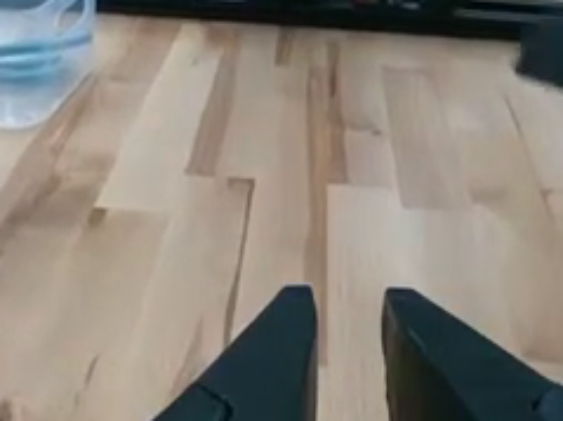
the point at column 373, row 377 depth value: 12.9 inches
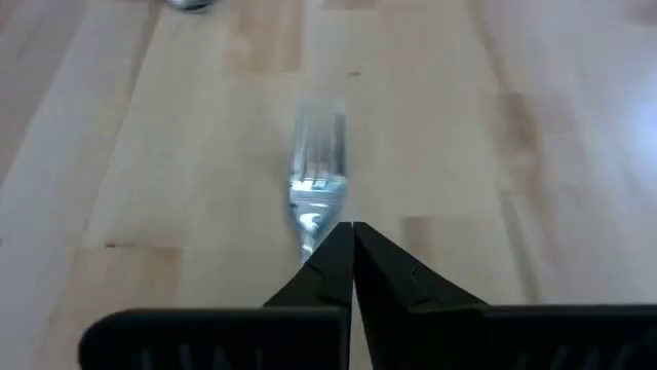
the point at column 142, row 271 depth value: 5.1 inches
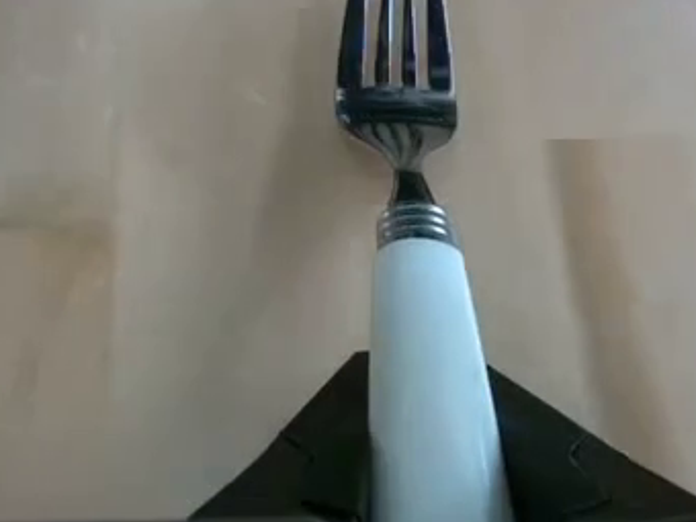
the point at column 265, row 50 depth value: 5.7 inches
